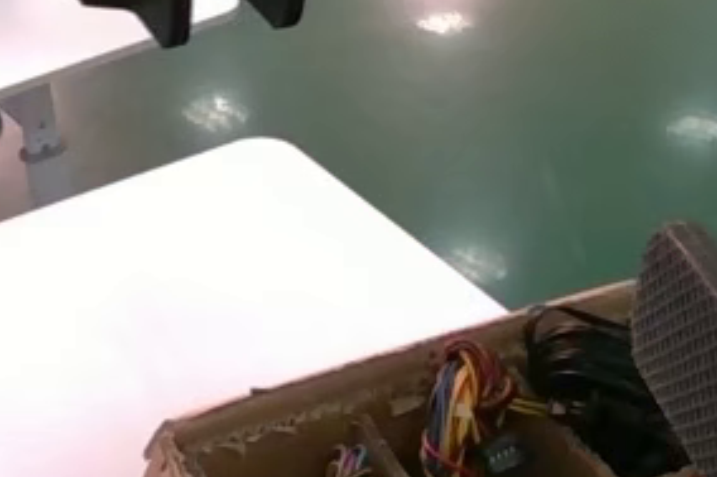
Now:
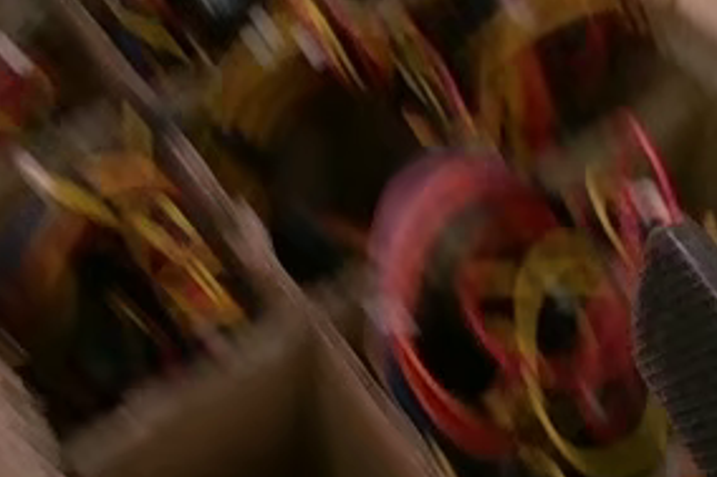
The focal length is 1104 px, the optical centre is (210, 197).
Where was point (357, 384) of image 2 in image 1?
out of view
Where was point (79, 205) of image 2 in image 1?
out of view
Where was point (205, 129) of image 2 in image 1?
out of view
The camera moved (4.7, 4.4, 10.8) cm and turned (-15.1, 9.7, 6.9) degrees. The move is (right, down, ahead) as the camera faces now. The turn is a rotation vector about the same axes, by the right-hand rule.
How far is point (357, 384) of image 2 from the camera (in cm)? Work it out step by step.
Match in image 1: out of view, so can't triangulate
Depth ≈ 29.8 cm
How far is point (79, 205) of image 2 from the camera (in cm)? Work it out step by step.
Match in image 1: out of view, so can't triangulate
Depth ≈ 31.7 cm
